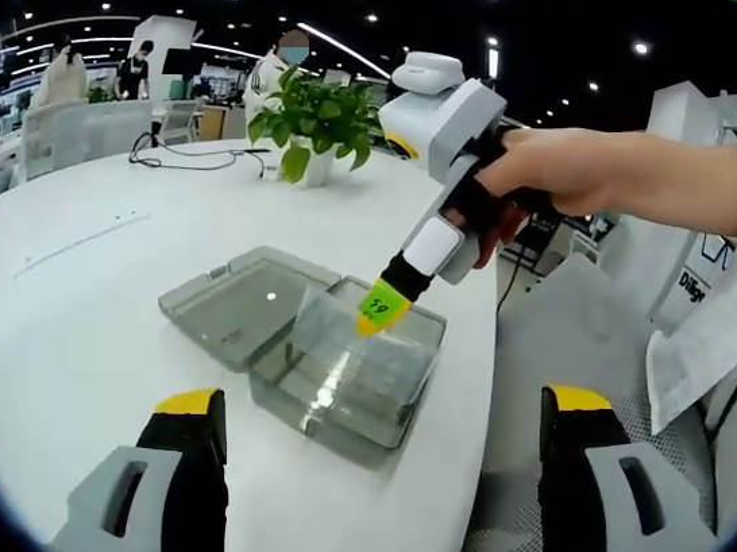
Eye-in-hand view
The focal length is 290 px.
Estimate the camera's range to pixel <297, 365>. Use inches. Pixel <297, 365> sits about 9.3 in away.
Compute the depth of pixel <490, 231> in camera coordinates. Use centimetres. The camera is 16.4 cm from pixel <490, 231>.
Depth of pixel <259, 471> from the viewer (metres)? Roughly 0.147 m.
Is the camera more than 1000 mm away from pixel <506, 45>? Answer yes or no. yes
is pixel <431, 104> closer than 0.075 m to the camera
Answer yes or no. no
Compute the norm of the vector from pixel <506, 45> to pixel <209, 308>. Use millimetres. Best guess: 4567 mm.
